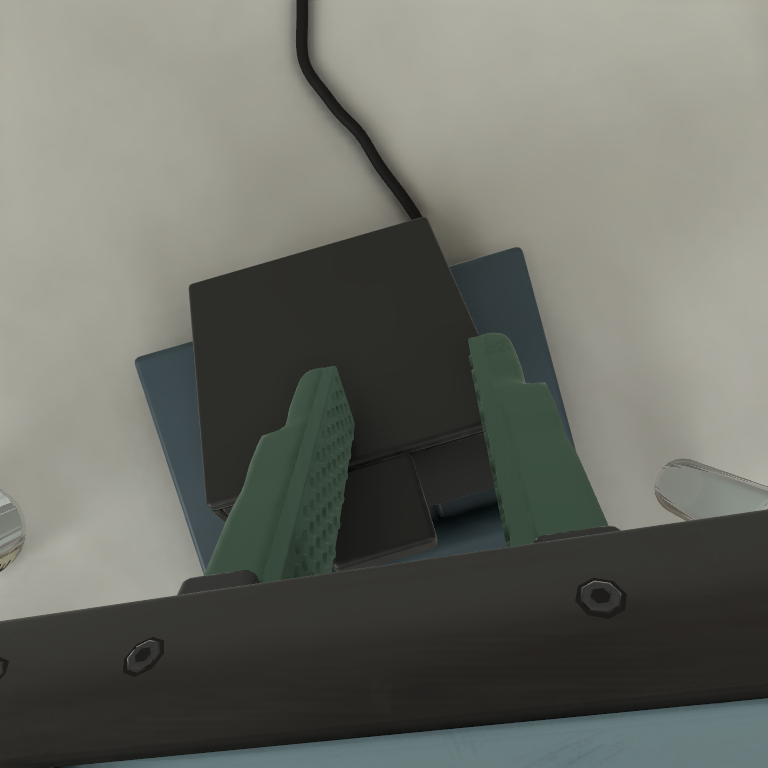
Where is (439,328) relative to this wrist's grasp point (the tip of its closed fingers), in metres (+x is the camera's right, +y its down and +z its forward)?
(0.011, -0.017, 0.021)

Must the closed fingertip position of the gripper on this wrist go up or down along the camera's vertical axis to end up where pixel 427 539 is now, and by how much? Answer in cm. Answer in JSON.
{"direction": "down", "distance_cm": 4.0}

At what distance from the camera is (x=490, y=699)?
1.95 inches

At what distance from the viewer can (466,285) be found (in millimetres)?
247

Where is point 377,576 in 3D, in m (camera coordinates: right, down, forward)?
(-0.001, 0.022, 0.065)

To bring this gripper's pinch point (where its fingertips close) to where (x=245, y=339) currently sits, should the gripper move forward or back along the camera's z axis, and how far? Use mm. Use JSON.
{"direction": "forward", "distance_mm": 30}

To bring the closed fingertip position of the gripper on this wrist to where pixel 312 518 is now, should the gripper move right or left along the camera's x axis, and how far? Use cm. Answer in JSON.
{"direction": "left", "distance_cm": 2.1}

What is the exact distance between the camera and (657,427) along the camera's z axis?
316mm

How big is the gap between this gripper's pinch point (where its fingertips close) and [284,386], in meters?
0.041

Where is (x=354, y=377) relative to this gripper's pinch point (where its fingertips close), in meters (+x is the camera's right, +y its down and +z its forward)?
(-0.016, -0.002, 0.016)

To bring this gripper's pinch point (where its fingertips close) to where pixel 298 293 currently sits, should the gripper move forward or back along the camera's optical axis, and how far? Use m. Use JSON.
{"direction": "forward", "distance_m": 0.037}

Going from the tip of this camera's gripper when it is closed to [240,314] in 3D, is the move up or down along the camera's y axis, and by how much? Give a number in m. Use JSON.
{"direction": "up", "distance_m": 0.023}

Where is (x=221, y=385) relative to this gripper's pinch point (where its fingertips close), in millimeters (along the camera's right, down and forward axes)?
(-58, 1, 22)

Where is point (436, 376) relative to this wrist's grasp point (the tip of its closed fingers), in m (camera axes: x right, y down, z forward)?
(0.009, -0.002, 0.012)

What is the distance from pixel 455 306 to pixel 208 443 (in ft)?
0.284

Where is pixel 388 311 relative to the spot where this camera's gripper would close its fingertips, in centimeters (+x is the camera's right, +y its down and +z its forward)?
(-0.5, -2.3, 2.7)

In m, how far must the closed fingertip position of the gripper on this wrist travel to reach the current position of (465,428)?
0.021

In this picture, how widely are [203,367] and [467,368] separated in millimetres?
84

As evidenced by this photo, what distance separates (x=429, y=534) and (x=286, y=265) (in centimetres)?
10.8

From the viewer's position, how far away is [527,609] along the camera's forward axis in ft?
0.185
